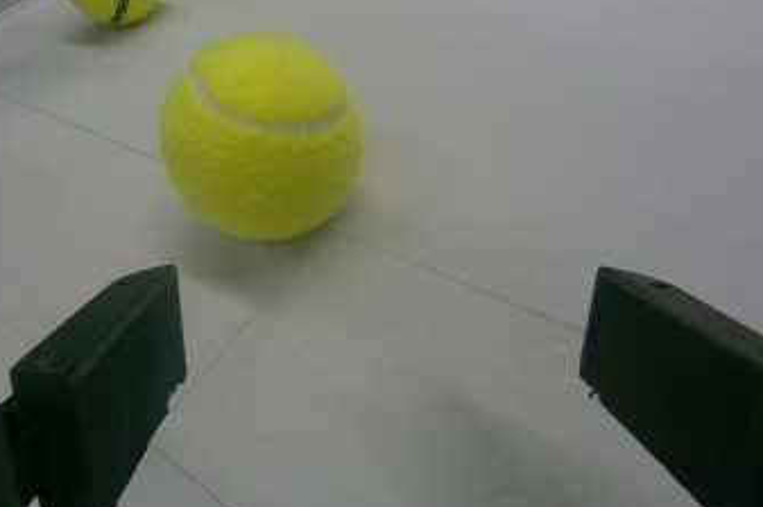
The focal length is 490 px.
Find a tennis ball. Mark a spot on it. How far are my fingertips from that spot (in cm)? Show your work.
Where the fingertips would meet: at (375, 295), depth ≈ 11.2 cm
Tennis ball: at (261, 125), depth ≈ 13.9 cm
Forward = object depth - fingertip depth = 13.9 - 11.2 = 2.7 cm
Right of the fingertips ≈ -3.0 cm
Down from the fingertips ≈ -4.6 cm
Total distance = √(forward² + right² + down²) = √(2.7² + (-3.0)² + (-4.6)²) = 6.1 cm
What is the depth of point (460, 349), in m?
0.14
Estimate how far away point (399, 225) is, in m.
0.18
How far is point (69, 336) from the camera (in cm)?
6.9
